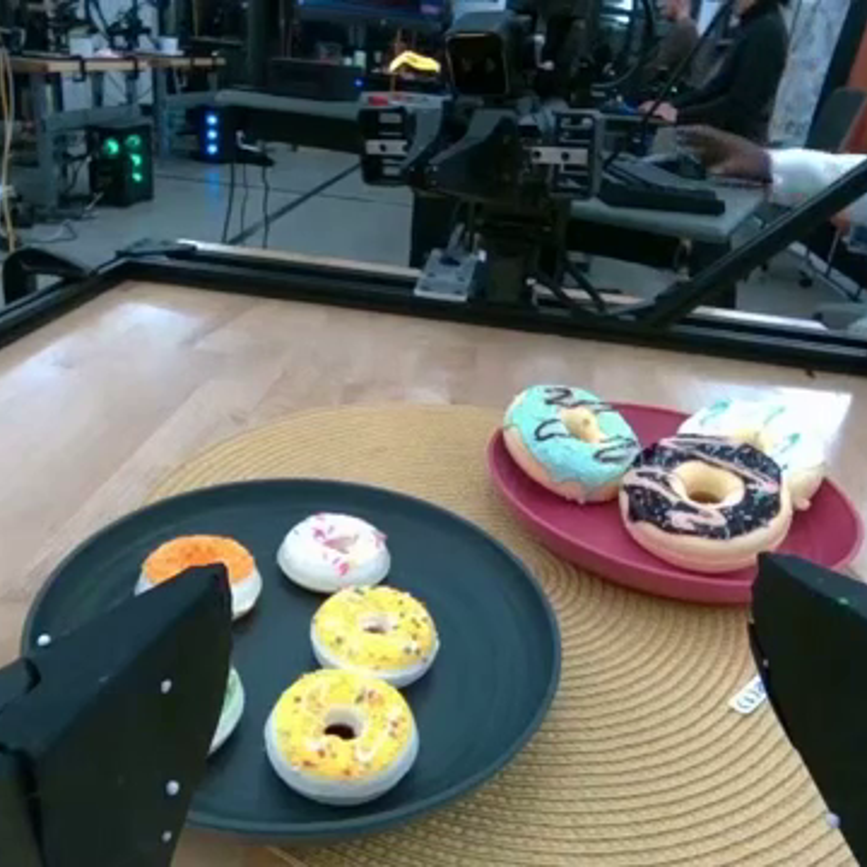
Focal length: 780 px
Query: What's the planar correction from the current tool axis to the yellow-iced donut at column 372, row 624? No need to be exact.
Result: To line the gripper up with the yellow-iced donut at column 372, row 624 in its own frame, it should move 3 centimeters to the left and 11 centimeters down.
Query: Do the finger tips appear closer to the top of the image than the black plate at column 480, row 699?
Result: Yes.
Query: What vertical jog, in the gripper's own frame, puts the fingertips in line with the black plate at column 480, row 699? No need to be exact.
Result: The up/down move of the end effector in its own frame that lines it up with the black plate at column 480, row 699 is 13 centimeters down.
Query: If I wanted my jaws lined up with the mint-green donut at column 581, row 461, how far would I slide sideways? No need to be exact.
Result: 8 centimeters to the right to line up with the mint-green donut at column 581, row 461.
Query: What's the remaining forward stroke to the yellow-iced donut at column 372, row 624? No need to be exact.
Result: Around 16 centimeters forward.
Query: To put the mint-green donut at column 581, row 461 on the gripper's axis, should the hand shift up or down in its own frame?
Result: In the gripper frame, the vertical direction toward the mint-green donut at column 581, row 461 is down.
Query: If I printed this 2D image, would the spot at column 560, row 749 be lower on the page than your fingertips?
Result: Yes.
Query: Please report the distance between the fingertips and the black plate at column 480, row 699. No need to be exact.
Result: Roughly 19 centimeters.
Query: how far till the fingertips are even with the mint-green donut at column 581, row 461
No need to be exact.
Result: About 30 centimeters, forward only.
